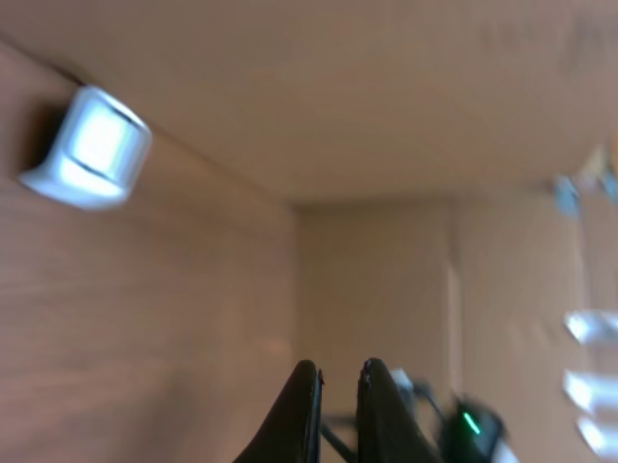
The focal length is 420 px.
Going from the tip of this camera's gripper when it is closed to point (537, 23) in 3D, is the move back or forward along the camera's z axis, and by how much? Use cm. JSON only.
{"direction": "forward", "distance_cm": 36.2}

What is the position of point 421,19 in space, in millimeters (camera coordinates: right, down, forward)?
(125, -234, 454)

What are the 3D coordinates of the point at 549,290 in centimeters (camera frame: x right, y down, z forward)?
(62.1, 15.2, 104.0)

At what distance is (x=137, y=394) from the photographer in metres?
0.64

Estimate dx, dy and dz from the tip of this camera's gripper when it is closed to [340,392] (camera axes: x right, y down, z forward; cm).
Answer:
(8.2, 40.8, 104.1)

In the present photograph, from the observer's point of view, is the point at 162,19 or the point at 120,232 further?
the point at 120,232

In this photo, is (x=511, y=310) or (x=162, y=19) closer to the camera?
(x=162, y=19)

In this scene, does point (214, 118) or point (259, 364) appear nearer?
point (214, 118)

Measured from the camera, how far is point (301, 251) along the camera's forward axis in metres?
1.23

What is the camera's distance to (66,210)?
549 mm

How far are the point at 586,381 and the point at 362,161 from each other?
78.0 cm

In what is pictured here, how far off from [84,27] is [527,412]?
3.850ft

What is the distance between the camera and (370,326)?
1139 millimetres

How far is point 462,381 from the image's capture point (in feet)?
3.47

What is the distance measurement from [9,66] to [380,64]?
0.44 m

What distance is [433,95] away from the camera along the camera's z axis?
2.038 ft

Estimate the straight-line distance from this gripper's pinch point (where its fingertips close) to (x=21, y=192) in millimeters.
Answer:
529

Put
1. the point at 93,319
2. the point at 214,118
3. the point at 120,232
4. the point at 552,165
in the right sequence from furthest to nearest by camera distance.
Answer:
the point at 552,165 → the point at 214,118 → the point at 120,232 → the point at 93,319

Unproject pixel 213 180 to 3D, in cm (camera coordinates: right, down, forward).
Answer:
(-19.3, -10.3, 86.0)

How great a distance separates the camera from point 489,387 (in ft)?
3.40

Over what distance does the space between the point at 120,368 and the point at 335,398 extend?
68.0cm

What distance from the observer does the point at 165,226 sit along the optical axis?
2.360 ft

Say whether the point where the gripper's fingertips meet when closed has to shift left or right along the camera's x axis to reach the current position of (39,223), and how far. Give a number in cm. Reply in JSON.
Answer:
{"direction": "left", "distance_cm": 32.5}

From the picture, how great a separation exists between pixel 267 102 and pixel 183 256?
0.31 metres

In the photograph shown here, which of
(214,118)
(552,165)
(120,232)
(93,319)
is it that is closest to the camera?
(93,319)

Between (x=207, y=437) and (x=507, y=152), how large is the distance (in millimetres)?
819

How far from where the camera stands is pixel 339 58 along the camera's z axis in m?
0.53
